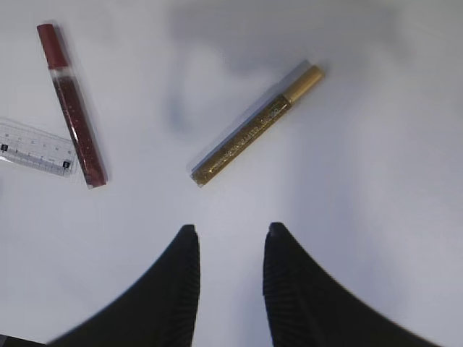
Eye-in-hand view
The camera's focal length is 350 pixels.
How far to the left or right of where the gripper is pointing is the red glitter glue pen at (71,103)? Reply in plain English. Approximately 12.1 cm left.
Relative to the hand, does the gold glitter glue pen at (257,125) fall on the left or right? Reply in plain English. That's right.
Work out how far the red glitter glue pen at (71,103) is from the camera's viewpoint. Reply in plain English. Roughly 28.3 cm.
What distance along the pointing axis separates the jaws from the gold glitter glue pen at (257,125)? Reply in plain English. Still 16.2 cm.
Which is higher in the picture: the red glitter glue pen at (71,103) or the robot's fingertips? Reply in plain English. In the picture, the red glitter glue pen at (71,103) appears higher than the robot's fingertips.
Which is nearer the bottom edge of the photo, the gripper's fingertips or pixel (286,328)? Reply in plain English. Pixel (286,328) is closer to the bottom edge than the gripper's fingertips.
